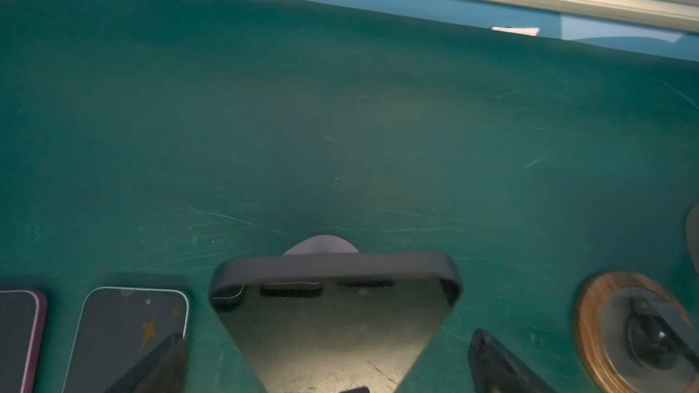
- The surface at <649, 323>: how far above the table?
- 1.8 centimetres.
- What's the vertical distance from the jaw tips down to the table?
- 11.9 centimetres.
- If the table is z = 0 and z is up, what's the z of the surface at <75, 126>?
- 0.0 centimetres.
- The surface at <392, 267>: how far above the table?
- 14.6 centimetres.
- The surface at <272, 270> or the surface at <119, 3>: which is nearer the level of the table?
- The surface at <119, 3>.
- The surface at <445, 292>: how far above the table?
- 14.1 centimetres.
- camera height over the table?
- 22.4 centimetres.
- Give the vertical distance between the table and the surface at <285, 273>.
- 14.5 centimetres.
